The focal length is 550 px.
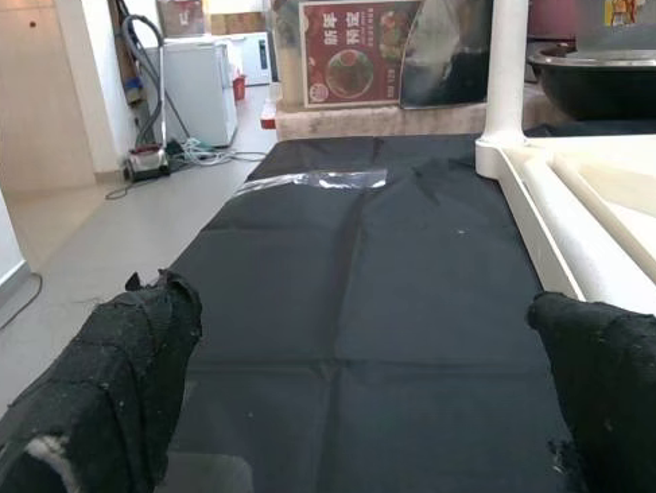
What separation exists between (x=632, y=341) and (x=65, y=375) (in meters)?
0.075

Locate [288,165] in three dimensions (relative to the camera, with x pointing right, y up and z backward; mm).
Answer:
(-48, 100, -668)

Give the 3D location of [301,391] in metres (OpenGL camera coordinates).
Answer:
(-0.013, -0.072, -0.271)

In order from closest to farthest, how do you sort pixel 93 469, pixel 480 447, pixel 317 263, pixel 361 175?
pixel 93 469 < pixel 480 447 < pixel 317 263 < pixel 361 175

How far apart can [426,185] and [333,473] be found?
1.250 feet

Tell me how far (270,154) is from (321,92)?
13.76 inches

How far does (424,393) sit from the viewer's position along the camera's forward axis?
0.263m

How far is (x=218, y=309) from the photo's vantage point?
354mm

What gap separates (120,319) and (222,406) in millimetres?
199

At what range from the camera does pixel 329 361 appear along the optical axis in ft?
0.962

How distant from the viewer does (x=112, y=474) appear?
68 millimetres

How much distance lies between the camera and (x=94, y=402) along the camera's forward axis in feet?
0.212

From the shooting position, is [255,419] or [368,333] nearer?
[255,419]

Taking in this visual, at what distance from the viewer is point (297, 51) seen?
3.320 feet

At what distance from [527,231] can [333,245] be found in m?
0.149

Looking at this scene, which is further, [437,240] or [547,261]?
[437,240]

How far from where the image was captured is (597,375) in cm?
8.2

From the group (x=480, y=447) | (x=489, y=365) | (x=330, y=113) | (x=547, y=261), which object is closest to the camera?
(x=480, y=447)

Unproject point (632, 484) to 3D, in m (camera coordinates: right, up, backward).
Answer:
(0.041, -0.032, -0.073)

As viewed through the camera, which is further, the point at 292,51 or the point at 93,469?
the point at 292,51

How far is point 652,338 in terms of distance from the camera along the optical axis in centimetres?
7.4

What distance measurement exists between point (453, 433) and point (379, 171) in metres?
0.409

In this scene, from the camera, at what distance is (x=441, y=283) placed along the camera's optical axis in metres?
0.362
